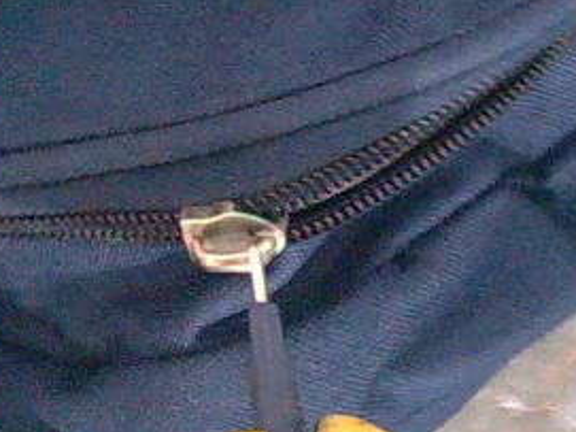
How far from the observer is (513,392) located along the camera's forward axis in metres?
0.22

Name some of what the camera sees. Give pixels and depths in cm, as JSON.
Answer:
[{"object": "silver slider", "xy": [230, 235], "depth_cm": 13.2}]

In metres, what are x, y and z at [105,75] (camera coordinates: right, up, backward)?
(-0.030, 0.023, -0.136)

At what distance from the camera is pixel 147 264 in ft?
0.48

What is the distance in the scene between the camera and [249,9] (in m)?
0.14

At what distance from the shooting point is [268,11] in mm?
136

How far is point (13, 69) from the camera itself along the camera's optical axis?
0.14 metres

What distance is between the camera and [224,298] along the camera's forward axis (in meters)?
0.15

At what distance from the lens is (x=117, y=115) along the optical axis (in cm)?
13.6

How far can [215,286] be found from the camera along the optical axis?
0.15m
